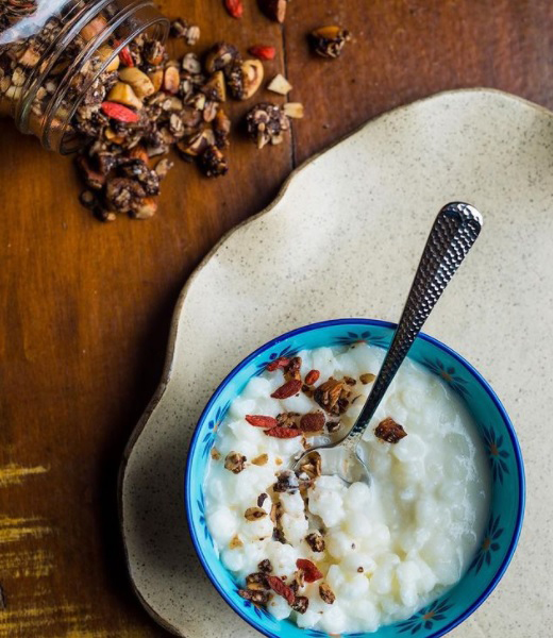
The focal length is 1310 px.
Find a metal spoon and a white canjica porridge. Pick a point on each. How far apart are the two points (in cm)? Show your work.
Metal spoon: at (411, 323), depth ~ 45.7 cm
White canjica porridge: at (336, 520), depth ~ 46.8 cm
Gap in the image plane ~ 7.5 cm
Depth gap = 46.8 - 45.7 = 1.1 cm
Distance = sqrt(gap in the image plane**2 + depth gap**2) = sqrt(7.5**2 + 1.1**2) = 7.6 cm
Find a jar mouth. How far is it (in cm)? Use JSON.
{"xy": [65, 130], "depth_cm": 51.4}
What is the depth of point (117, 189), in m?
0.523
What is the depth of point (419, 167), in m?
0.526
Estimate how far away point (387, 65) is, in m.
0.542
